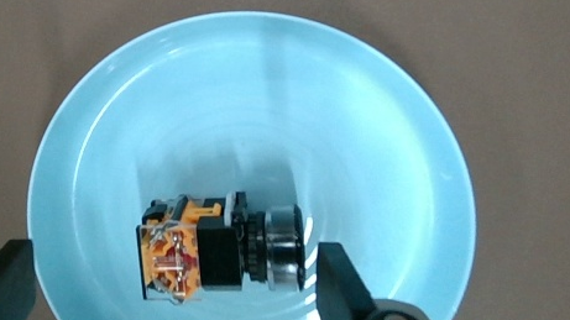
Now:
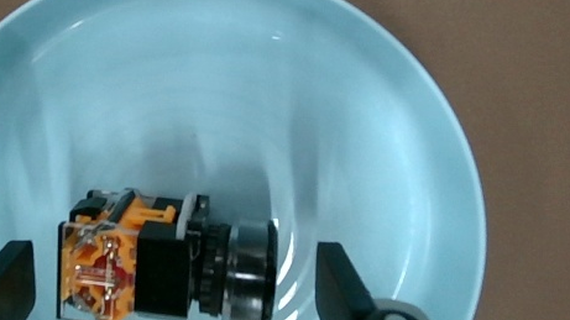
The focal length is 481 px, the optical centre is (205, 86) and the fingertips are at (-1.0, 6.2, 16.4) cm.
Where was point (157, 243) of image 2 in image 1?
[211, 232]
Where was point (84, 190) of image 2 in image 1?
[149, 200]
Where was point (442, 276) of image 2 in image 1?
[444, 250]
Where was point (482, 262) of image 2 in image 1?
[474, 238]
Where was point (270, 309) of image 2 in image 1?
[303, 270]
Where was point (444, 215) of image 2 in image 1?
[442, 200]
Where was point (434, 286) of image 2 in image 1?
[438, 258]
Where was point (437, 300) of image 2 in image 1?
[442, 271]
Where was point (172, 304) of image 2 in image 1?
[229, 277]
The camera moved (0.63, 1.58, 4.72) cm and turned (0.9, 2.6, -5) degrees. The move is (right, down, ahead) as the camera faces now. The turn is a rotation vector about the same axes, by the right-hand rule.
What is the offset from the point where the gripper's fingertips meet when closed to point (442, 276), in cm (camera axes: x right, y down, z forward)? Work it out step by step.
In image 1: (444, 250)
Lens distortion: small
Without the rotation = (444, 250) rotated by (-0.9, -2.6, 5) degrees = (404, 274)
Disparity in x = 404 - 442 = -38 px
Pixels from centre = 404 - 205 = 199 px
Depth = (focal length * move right - pixels from centre * move ahead) / disparity = (481 * 0.63 - 199 * 4.72) / (-38) = (303.03 - 939.28) / (-38) = -636.25 / (-38) = 16.7 cm
Right of the camera = (x - centre x) * depth / focal length = (442 - 205) * 16.7 / 481 = 8.2 cm
Down from the camera = (y - centre y) * depth / focal length = (276 - 86) * 16.7 / 481 = 6.6 cm
From the fingertips = (right, down, depth) - fingertips = (8.2, 6.6, 16.7) - (-1.0, 6.2, 16.4) = (9.2, 0.4, 0.3) cm
Between the fingers? no
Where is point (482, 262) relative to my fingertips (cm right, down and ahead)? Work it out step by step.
In image 1: (474, 238)
Lens distortion: small
Without the rotation = (474, 238) rotated by (-0.9, -2.6, 5) degrees = (433, 264)
Disparity in x = 433 - 482 = -49 px
Pixels from centre = 433 - 205 = 228 px
Depth = (focal length * move right - pixels from centre * move ahead) / disparity = (481 * 0.63 - 228 * 4.72) / (-49) = (303.03 - 1076.16) / (-49) = -773.13 / (-49) = 15.8 cm
Right of the camera ≈ 9.2 cm
Down from the camera ≈ 5.9 cm
From the fingertips = (right, down, depth) - fingertips = (9.2, 5.9, 15.8) - (-1.0, 6.2, 16.4) = (10.2, -0.3, -0.6) cm
Between the fingers? no
